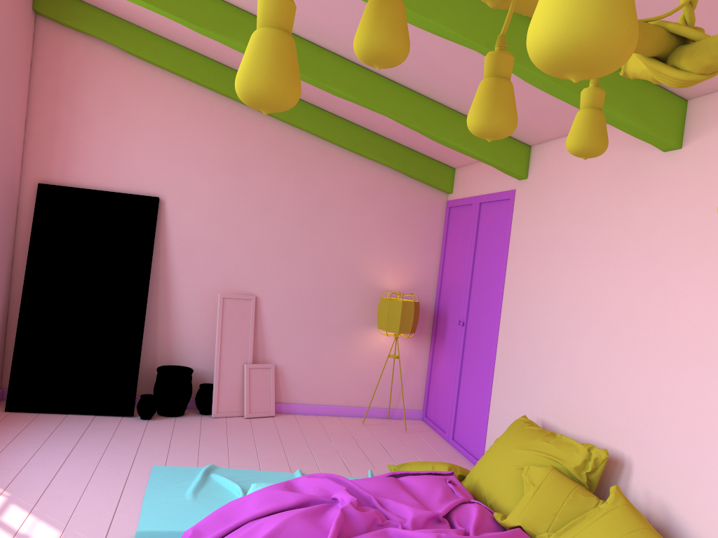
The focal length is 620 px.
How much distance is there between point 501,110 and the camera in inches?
47.8

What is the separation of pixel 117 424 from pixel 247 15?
12.6ft

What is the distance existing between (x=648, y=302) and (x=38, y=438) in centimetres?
484

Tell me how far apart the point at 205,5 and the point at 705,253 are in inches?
151

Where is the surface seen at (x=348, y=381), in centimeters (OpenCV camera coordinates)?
(-12, 119, 705)

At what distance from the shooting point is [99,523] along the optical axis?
12.6 feet

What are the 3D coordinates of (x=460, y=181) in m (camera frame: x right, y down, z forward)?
(1.12, -1.04, 6.87)

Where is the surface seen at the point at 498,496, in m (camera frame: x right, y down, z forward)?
(0.90, 1.42, 3.99)

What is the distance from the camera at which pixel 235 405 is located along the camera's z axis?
6.55 m

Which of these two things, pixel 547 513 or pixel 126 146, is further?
pixel 126 146

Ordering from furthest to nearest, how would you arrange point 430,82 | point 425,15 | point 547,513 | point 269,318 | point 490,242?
point 269,318
point 490,242
point 430,82
point 547,513
point 425,15

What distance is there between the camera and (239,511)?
3.58 meters

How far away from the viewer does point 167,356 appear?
659 centimetres

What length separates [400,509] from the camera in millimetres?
3569

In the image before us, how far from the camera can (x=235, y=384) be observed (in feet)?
21.5

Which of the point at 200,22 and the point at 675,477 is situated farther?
the point at 200,22

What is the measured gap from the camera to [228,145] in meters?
6.60

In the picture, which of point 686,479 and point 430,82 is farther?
point 430,82

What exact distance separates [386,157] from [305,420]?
9.87 ft

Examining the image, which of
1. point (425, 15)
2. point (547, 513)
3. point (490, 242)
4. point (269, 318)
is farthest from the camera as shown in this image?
point (269, 318)

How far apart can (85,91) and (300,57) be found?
2683 mm

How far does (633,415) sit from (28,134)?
19.5 ft

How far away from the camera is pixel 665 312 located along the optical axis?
3.60 metres
